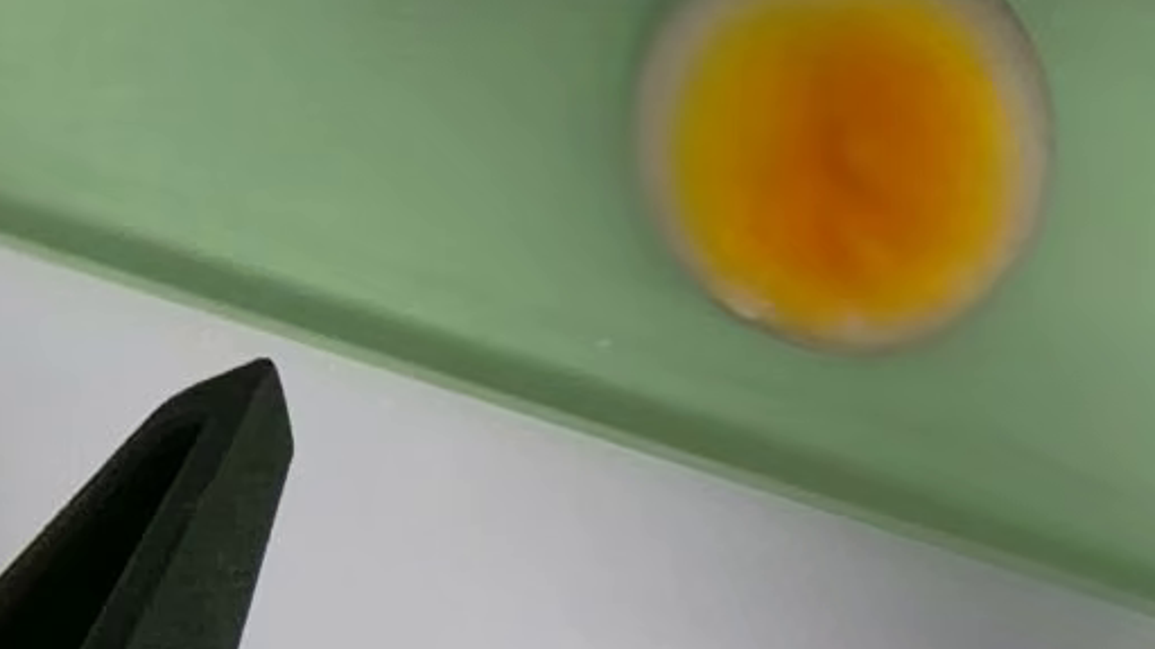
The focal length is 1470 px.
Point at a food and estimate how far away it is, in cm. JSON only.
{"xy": [848, 125], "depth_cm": 24.3}
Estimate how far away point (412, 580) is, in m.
0.303
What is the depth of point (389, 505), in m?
0.300
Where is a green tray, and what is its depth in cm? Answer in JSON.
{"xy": [224, 16], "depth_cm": 28.0}
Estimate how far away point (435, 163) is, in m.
0.280
